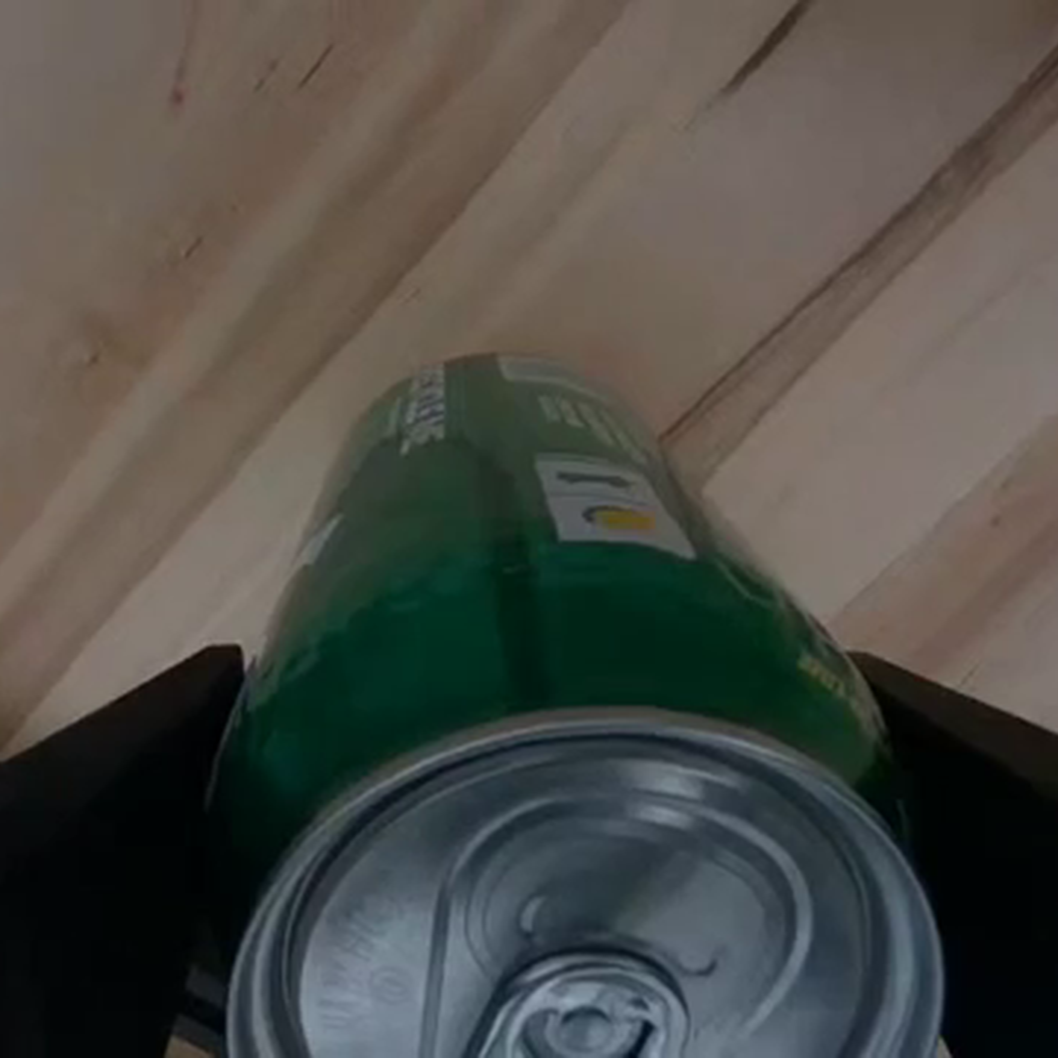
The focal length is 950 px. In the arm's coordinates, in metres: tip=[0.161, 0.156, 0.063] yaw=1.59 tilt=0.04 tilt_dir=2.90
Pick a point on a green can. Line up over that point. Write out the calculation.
Green can: at (542, 642)
Where the gripper would land: (561, 704)
Gap right in the picture ≈ -0.005 m
Gap up in the picture ≈ 0.020 m
Picture right, in the arm's axes = (cos(yaw), sin(yaw)) = (cos(1.59), sin(1.59)) = (-0.019, 1.000)
Picture up, in the arm's axes = (-sin(yaw), cos(yaw)) = (-1.000, -0.019)
Move = gap right * picture right + gap up * picture up = -0.005 * (-0.019, 1.000) + 0.020 * (-1.000, -0.019) = (-0.020, -0.005) m
New position = tip + move = (0.161, 0.156) + (-0.020, -0.005) = (0.141, 0.151) m
Distance to move = sqrt((-0.020)^2 + (-0.005)^2) = 0.021 m
Lined up to begin with (within 0.02 m)? 0.021 >= 0.02, so no
